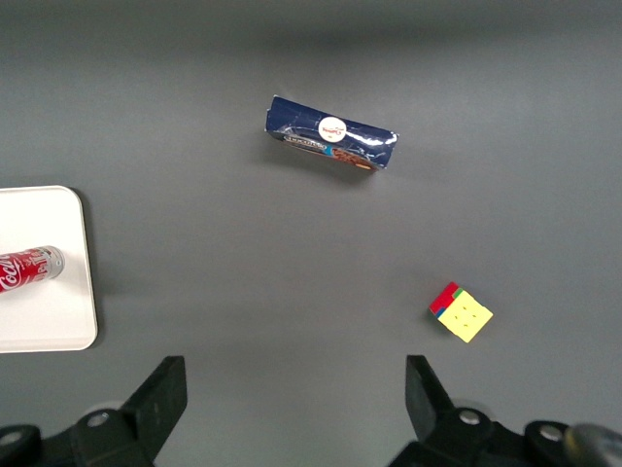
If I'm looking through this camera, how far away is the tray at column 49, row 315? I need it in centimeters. The camera is 60.8 cm from the tray at column 49, row 315.
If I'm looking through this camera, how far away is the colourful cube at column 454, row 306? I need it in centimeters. The camera is 53.0 cm from the colourful cube at column 454, row 306.
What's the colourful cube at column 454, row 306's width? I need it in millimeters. Around 72 mm, I'd say.
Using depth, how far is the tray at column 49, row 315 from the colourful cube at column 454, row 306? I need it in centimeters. approx 64.0 cm
